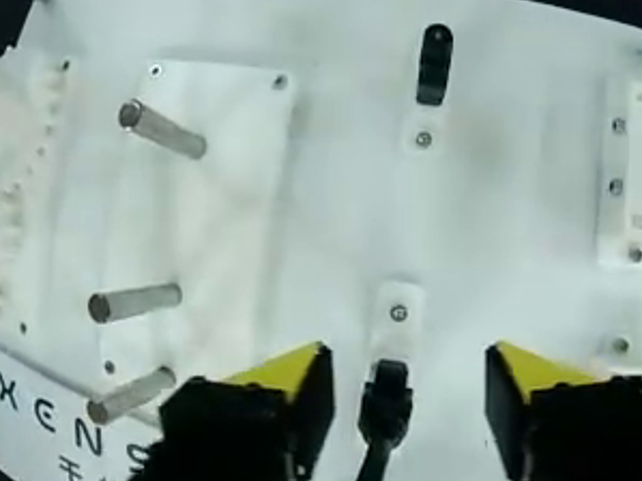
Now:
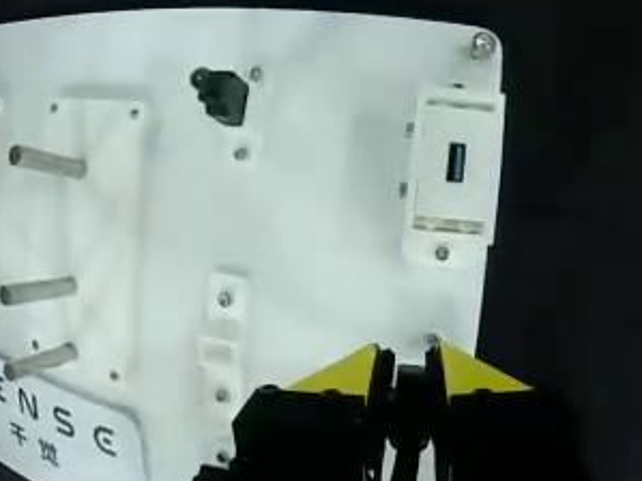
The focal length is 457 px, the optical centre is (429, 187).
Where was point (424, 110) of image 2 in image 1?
[634, 106]
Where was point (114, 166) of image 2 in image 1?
[247, 146]
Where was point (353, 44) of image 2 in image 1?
[536, 33]
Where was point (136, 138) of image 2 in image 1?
[280, 113]
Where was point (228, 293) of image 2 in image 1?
[404, 304]
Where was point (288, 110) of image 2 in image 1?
[472, 95]
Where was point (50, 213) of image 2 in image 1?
[144, 202]
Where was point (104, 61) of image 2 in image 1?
[223, 23]
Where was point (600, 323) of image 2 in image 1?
out of view
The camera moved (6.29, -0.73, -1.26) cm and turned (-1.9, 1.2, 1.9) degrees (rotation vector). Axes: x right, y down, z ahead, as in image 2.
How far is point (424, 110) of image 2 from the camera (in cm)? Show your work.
Same point in image 1: (634, 106)
Lens distortion: too large to triangulate
Estimated depth: about 14.6 cm
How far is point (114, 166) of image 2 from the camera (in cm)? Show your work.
Same point in image 1: (247, 146)
Lens distortion: too large to triangulate
Estimated depth: about 15.3 cm
